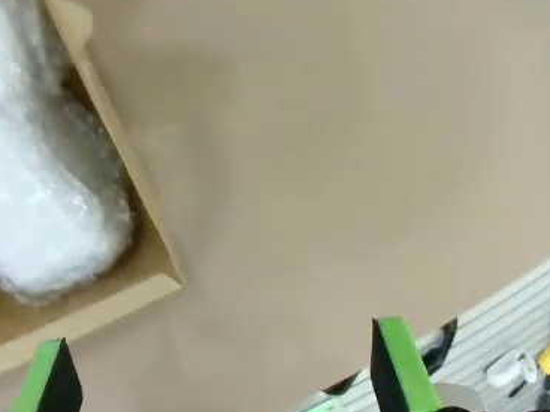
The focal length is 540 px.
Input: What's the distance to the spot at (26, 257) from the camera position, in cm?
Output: About 21.0 cm.
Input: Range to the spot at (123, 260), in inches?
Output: About 9.9 in.
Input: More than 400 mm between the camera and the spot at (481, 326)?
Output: Yes.
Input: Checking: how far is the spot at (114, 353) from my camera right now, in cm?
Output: About 35.6 cm.
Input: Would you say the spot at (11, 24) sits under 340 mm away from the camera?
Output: Yes.
